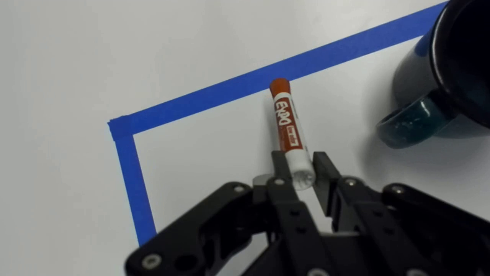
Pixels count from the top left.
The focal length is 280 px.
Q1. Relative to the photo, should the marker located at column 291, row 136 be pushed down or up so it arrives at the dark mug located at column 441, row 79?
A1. Up.

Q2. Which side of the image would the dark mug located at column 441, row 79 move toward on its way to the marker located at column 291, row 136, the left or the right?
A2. Left.

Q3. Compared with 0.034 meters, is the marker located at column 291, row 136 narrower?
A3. Yes.

